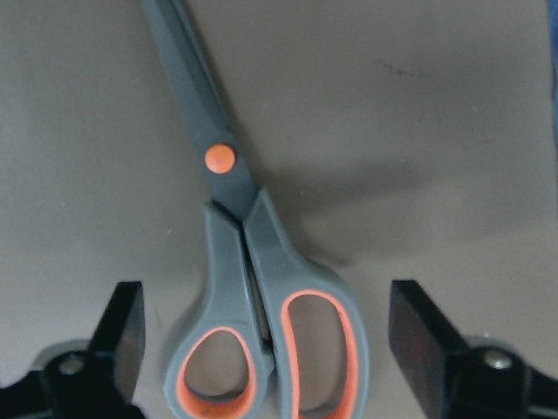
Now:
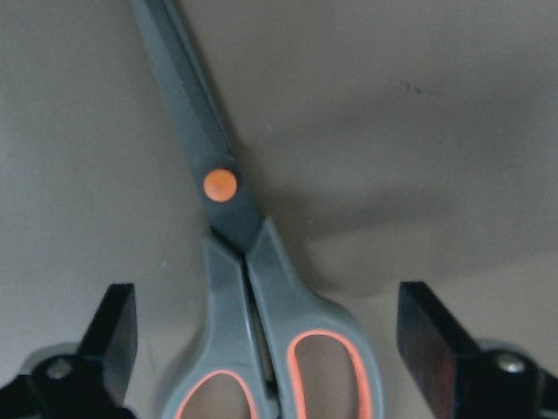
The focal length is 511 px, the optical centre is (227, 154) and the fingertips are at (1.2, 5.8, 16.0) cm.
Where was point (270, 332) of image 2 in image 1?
[265, 292]
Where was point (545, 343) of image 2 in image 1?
[520, 303]
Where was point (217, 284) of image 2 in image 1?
[217, 249]
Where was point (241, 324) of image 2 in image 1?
[239, 286]
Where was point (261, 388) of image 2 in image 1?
[257, 344]
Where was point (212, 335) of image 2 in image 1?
[213, 295]
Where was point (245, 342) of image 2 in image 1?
[243, 301]
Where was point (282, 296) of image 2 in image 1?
[276, 260]
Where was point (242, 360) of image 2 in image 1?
[240, 318]
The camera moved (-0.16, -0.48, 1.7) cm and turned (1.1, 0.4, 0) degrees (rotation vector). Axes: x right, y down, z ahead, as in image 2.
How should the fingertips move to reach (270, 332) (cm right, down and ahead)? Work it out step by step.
In image 1: (265, 292)
Lens distortion: small
Without the rotation = (265, 292) rotated by (-1.1, -0.4, 0) degrees = (262, 303)
Disparity in y = 303 - 332 = -29 px
Pixels from centre = 303 - 154 = 149 px
Depth = (focal length * move down - pixels from centre * move ahead) / disparity = (511 * (-0.48) - 149 * 1.7) / (-29) = (-245.28 - 253.3) / (-29) = -498.58 / (-29) = 17.2 cm
Right of the camera = (x - centre x) * depth / focal length = (270 - 227) * 17.2 / 511 = 1.4 cm
Down from the camera = (y - centre y) * depth / focal length = (332 - 154) * 17.2 / 511 = 6.0 cm
From the fingertips = (right, down, depth) - fingertips = (1.4, 6.0, 17.2) - (1.2, 5.8, 16.0) = (0.2, 0.2, 1.2) cm
Between the fingers? maybe
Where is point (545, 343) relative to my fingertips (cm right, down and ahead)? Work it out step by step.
In image 1: (520, 303)
Lens distortion: small
Without the rotation = (520, 303) rotated by (-1.1, -0.4, 0) degrees = (517, 313)
Disparity in y = 313 - 343 = -30 px
Pixels from centre = 313 - 154 = 159 px
Depth = (focal length * move down - pixels from centre * move ahead) / disparity = (511 * (-0.48) - 159 * 1.7) / (-30) = (-245.28 - 270.3) / (-30) = -515.58 / (-30) = 17.2 cm
Right of the camera = (x - centre x) * depth / focal length = (545 - 227) * 17.2 / 511 = 10.7 cm
Down from the camera = (y - centre y) * depth / focal length = (343 - 154) * 17.2 / 511 = 6.4 cm
From the fingertips = (right, down, depth) - fingertips = (10.7, 6.4, 17.2) - (1.2, 5.8, 16.0) = (9.5, 0.6, 1.2) cm
Between the fingers? no
